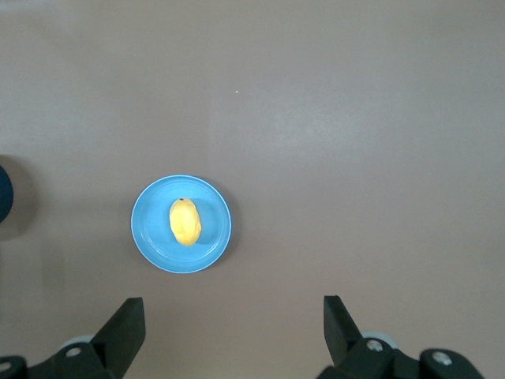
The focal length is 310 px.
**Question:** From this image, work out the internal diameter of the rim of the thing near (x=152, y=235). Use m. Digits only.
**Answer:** 0.19

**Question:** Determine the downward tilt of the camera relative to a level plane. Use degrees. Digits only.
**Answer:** 84

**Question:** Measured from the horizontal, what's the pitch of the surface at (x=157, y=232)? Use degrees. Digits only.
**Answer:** 4

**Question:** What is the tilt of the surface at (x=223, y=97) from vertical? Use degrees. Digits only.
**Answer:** 90

